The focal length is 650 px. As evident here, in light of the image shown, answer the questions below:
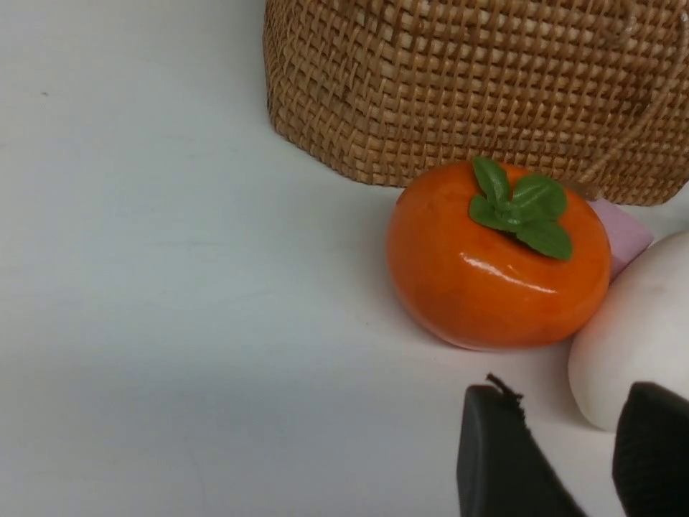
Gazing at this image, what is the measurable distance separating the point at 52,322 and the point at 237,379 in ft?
0.23

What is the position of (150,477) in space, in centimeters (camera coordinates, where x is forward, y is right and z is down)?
(19.6, -5.9, 6.7)

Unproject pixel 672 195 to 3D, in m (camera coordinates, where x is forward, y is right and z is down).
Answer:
(0.383, 0.187, -0.036)

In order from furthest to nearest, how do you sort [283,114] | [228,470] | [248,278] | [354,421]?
[283,114], [248,278], [354,421], [228,470]

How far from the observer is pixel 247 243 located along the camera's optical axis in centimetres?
27.9

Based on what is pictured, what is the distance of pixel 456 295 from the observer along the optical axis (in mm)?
226

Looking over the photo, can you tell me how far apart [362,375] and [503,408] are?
144mm

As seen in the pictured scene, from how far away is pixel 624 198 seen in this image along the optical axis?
37.3 cm

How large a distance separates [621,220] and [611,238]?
0.053 ft

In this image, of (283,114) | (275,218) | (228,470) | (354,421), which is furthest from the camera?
(283,114)

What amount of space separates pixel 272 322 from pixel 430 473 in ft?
0.26

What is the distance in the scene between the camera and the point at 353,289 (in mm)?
276

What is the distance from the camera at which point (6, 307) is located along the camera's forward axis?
226 millimetres

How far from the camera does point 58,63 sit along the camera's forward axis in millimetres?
339

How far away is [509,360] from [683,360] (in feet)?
0.21

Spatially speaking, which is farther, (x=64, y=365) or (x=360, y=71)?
(x=360, y=71)

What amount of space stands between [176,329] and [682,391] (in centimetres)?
18.1

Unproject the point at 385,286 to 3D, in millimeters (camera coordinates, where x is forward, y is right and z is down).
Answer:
(282, 18, 12)

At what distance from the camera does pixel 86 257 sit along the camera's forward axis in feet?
0.82

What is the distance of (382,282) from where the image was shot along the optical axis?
28.3 cm

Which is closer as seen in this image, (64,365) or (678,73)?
(64,365)

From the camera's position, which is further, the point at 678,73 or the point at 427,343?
the point at 678,73

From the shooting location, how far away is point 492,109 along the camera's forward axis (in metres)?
0.31
